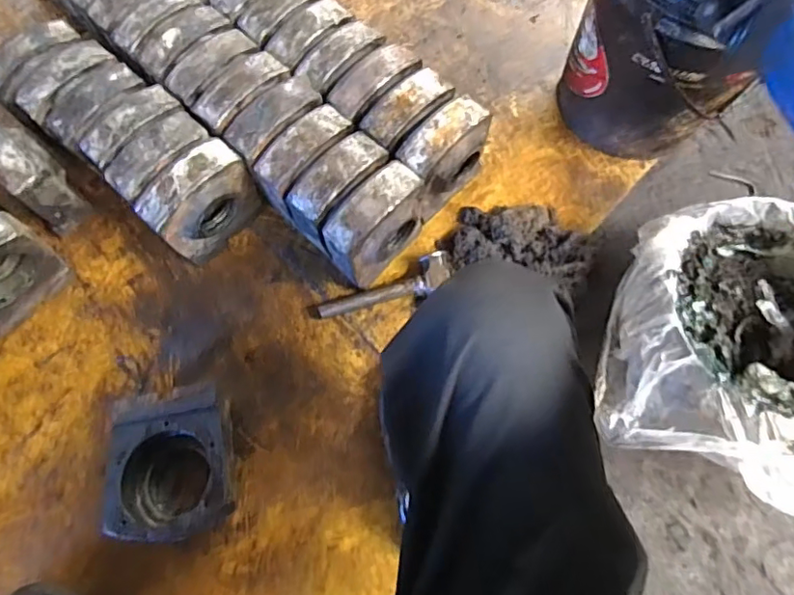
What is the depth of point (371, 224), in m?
0.82
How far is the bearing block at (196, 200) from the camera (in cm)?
89.4
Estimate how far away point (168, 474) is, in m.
0.75
